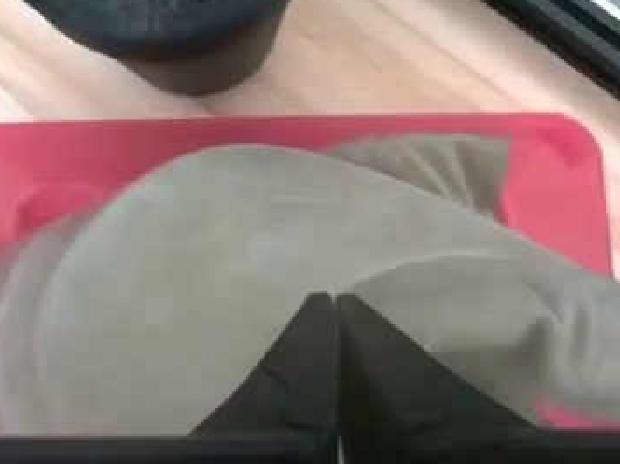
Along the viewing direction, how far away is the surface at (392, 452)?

68 mm

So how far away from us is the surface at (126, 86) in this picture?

271 mm

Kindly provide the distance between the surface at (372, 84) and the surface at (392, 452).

231 mm

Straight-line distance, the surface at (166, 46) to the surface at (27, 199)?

118 mm

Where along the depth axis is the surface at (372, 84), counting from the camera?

275 mm

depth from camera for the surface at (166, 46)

183 mm

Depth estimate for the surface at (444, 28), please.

280 mm

